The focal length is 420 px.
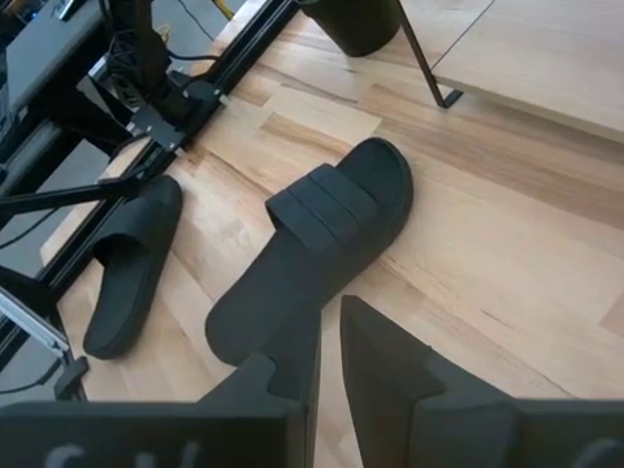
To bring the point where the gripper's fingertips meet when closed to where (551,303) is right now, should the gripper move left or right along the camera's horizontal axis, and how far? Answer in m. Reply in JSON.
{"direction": "right", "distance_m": 0.158}

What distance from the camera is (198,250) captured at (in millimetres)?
522

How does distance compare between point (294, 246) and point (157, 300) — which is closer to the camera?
point (294, 246)

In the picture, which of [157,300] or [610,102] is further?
[157,300]

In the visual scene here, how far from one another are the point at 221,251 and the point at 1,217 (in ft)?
1.01

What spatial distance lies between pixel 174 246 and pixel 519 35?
44.4 cm

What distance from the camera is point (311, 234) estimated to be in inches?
13.91

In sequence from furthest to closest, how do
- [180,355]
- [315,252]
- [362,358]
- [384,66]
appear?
[384,66], [180,355], [315,252], [362,358]

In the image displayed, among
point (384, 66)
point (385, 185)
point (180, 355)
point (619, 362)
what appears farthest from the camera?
point (384, 66)

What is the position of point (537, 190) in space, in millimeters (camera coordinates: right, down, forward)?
(177, -34, 339)

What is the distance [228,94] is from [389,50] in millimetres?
276

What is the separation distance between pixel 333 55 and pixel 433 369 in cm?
57.0

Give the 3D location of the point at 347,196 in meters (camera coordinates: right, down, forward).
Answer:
(0.030, -0.032, 0.366)

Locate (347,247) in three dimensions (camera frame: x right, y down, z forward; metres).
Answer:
(0.029, 0.012, 0.355)

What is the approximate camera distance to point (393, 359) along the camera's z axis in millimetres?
72

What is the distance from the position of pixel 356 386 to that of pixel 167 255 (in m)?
0.49

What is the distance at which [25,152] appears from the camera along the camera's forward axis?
0.88m

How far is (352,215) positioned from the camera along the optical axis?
1.173 ft

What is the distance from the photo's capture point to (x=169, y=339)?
0.47 m

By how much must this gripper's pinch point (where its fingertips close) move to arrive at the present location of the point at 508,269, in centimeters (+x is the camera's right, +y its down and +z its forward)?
(14.0, 0.7, 21.1)

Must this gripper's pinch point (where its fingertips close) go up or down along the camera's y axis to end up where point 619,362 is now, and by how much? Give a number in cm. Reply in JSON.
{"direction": "down", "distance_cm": 5.8}

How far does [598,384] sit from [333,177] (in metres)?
0.24

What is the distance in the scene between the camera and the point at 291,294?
377 millimetres

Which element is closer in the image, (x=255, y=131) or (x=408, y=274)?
(x=408, y=274)

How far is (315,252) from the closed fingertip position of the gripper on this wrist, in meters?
0.24

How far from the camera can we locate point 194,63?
2.462 feet

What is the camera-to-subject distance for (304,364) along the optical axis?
0.226ft
